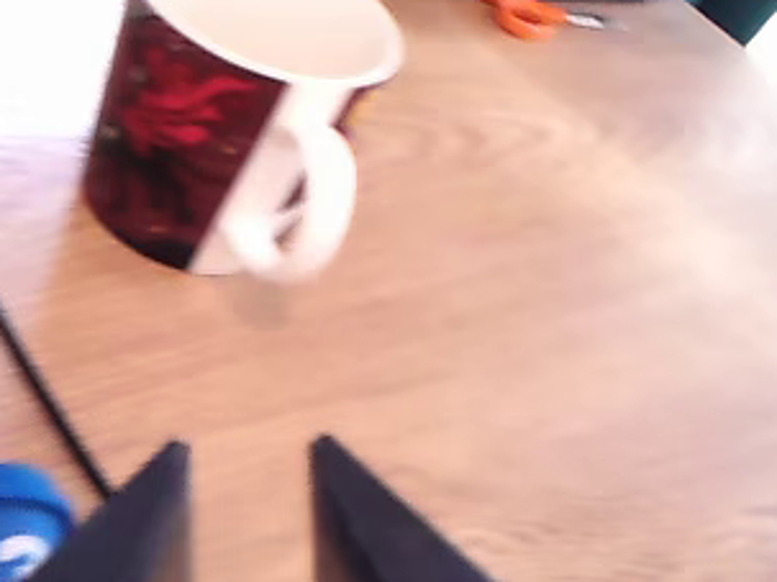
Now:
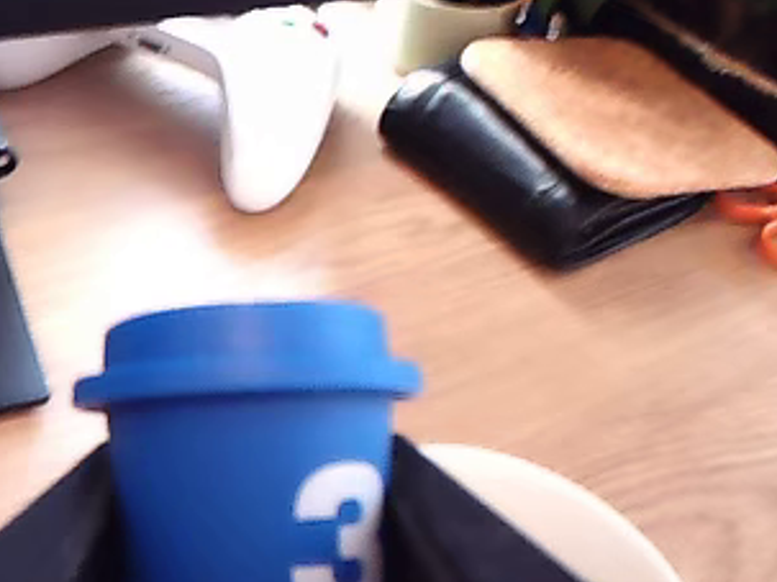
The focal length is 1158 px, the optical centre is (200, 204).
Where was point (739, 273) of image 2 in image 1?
[479, 26]
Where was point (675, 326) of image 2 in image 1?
[425, 39]
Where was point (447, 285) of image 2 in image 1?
out of view
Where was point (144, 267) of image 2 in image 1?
out of view
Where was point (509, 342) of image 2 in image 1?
hidden
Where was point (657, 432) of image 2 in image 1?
[395, 83]
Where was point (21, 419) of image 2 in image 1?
out of view
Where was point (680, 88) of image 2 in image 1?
out of view
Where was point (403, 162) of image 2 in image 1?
out of view
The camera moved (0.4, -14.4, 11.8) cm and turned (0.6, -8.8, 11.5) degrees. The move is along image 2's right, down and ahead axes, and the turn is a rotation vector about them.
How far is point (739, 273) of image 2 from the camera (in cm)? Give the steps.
In image 1: (479, 26)
Lens distortion: small
With the camera's turn undone = (479, 26) rotated by (-0.6, 8.8, -11.5) degrees = (631, -43)
Shift in y = -43 - 273 = -316 px
Pixels from centre = -43 - 204 = -247 px
Depth = (focal length * move down - pixels from centre * move ahead) / shift = (1158 * (-14.4) - (-247) * 11.8) / (-316) = (-16675.2 - (-2914.6)) / (-316) = -13760.6 / (-316) = 43.5 cm
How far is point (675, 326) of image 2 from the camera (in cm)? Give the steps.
In image 1: (425, 39)
Lens distortion: small
With the camera's turn undone = (425, 39) rotated by (-0.6, 8.8, -11.5) degrees = (576, -17)
Shift in y = -17 - 326 = -343 px
Pixels from centre = -17 - 204 = -221 px
Depth = (focal length * move down - pixels from centre * move ahead) / shift = (1158 * (-14.4) - (-221) * 11.8) / (-343) = (-16675.2 - (-2607.8)) / (-343) = -14067.4 / (-343) = 41.0 cm
